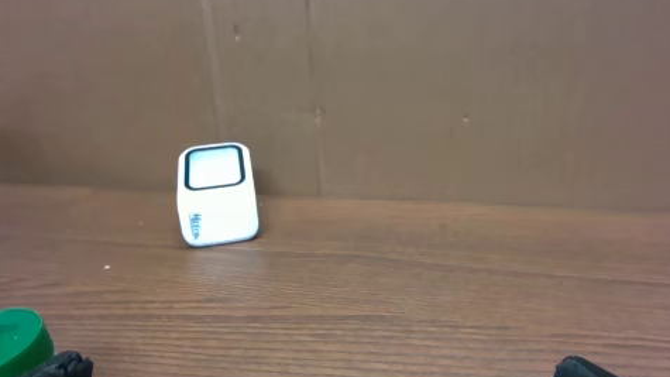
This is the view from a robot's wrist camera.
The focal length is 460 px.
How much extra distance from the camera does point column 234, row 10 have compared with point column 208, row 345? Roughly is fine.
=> 215 mm.
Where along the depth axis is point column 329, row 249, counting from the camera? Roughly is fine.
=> 519 mm.
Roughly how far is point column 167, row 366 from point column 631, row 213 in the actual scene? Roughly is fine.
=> 550 mm.
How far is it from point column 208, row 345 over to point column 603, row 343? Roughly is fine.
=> 320 mm.
